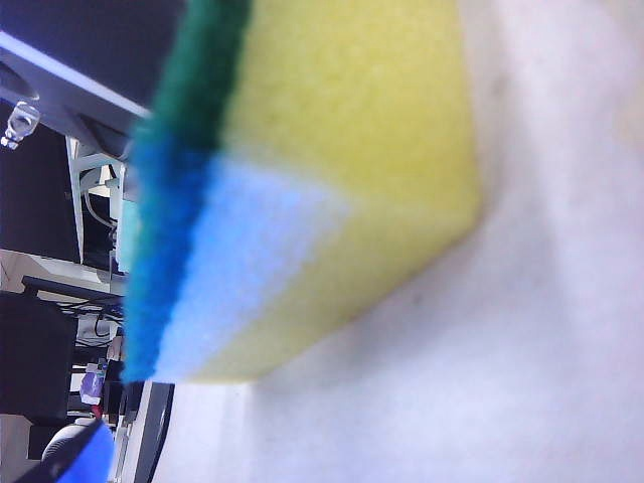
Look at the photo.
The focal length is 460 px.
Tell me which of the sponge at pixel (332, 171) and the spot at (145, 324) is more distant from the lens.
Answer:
the spot at (145, 324)
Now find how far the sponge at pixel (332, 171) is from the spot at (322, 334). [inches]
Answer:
1.9 in
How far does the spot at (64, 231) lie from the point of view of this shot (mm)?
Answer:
819 mm
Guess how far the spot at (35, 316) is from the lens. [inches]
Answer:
51.5 in
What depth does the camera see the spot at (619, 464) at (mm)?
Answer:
30 mm
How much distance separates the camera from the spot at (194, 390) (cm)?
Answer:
22.1 cm
